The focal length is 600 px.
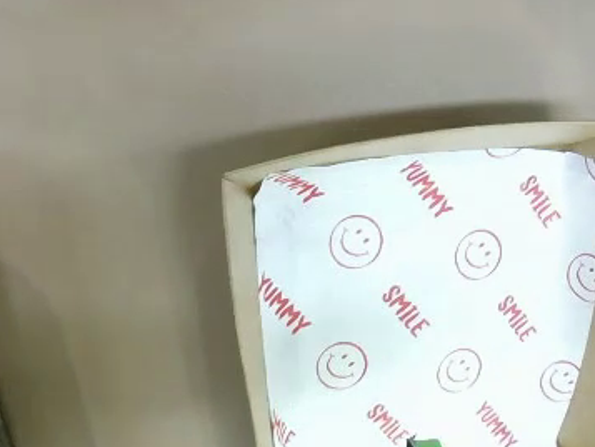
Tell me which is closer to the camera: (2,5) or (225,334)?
(2,5)

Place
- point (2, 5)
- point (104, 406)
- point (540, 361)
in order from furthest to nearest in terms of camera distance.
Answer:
1. point (540, 361)
2. point (104, 406)
3. point (2, 5)

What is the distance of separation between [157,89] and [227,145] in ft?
0.09

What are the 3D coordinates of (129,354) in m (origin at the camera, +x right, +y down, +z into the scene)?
(-0.055, 0.042, 0.189)

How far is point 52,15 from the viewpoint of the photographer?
165 mm

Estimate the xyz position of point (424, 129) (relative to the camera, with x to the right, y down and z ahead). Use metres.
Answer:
(0.041, -0.031, 0.191)

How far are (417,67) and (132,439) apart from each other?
157 mm

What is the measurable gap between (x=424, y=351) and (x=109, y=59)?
0.466ft

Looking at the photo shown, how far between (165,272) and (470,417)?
126mm

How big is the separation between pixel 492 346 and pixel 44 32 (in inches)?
7.28

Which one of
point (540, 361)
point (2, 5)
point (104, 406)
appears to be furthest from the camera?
point (540, 361)

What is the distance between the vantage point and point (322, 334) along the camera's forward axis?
0.650 feet

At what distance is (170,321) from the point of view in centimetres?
18.9

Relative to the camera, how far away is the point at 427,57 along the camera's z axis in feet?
0.61

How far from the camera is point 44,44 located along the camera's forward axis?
16.6 centimetres

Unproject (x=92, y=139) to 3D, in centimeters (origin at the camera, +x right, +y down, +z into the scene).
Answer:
(-6.1, -2.6, 17.4)

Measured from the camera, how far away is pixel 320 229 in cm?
19.0

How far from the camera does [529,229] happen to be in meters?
0.20

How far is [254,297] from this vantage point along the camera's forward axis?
0.18 m

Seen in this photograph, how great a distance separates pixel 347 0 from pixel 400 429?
0.15m

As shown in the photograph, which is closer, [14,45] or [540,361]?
[14,45]

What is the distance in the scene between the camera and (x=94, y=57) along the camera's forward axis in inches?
6.67
